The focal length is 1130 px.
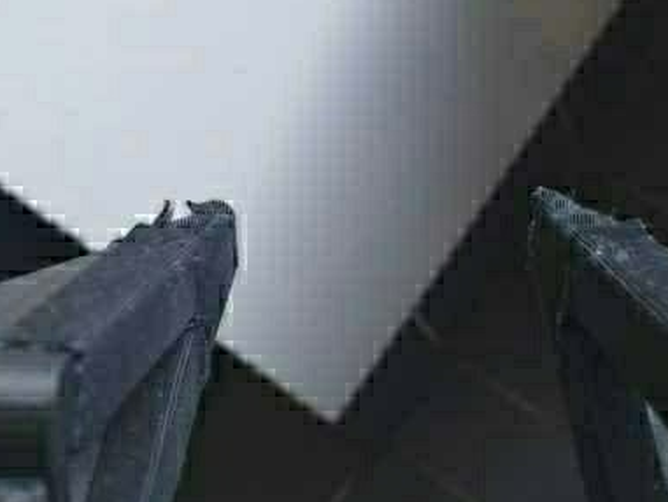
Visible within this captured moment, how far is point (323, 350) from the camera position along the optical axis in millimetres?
1005

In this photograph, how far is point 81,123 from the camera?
0.636m

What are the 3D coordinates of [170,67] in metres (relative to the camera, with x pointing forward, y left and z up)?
(0.669, 0.096, 0.108)

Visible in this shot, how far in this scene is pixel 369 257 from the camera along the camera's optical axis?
98.8cm

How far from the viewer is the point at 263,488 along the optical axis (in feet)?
4.267

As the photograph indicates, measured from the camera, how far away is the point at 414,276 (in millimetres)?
1083

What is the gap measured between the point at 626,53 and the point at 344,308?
1.585 feet

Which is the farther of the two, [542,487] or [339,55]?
[542,487]

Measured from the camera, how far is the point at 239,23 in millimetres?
697

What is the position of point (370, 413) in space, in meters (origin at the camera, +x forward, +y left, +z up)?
(1.166, -0.038, -0.165)

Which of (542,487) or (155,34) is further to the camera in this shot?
(542,487)

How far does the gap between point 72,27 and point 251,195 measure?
23.3cm

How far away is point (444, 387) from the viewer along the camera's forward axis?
1.264m

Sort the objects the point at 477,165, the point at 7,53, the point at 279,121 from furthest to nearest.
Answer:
1. the point at 477,165
2. the point at 279,121
3. the point at 7,53

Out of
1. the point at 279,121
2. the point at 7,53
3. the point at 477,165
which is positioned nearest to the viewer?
the point at 7,53

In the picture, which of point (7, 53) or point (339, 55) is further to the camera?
point (339, 55)

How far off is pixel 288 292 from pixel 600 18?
18.46 inches

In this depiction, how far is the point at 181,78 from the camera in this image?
0.680 m

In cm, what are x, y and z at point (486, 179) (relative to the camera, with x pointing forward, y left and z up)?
(110.4, -15.0, 7.0)

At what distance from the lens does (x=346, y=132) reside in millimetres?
859

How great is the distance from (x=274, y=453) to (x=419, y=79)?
1.845 feet

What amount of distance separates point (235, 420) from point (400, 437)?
20.4 centimetres

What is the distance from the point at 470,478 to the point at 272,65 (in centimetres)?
63.0
